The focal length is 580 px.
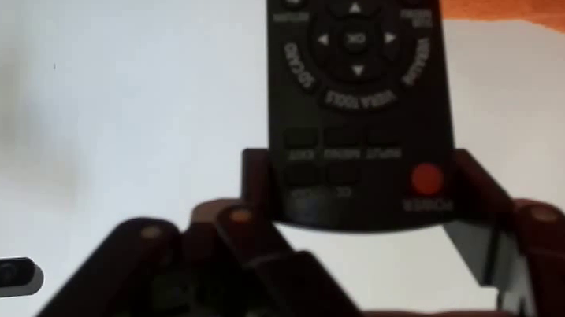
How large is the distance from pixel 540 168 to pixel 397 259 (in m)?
0.145

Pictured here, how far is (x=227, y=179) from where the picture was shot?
585 mm

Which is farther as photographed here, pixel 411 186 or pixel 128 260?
pixel 411 186

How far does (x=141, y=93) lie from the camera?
0.600m

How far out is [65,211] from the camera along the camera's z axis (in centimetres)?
66.3

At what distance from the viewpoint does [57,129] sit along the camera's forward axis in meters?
0.645

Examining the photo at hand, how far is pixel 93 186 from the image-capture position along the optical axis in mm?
643

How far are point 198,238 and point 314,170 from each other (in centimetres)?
3.8

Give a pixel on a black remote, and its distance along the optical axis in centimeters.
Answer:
(358,70), 15.2 centimeters

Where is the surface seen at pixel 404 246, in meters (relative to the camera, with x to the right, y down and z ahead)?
(0.108, 0.078, 0.533)

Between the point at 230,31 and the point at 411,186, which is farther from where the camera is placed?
the point at 230,31

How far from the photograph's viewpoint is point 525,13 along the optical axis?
0.232 m

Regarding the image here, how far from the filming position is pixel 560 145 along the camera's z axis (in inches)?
18.35

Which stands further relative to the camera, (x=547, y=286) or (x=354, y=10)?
(x=354, y=10)

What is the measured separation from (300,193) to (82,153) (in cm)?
54.5

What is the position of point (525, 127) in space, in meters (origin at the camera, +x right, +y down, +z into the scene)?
(0.191, -0.026, 0.471)

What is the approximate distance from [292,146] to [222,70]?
428 millimetres

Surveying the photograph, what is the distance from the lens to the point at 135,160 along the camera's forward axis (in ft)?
2.030
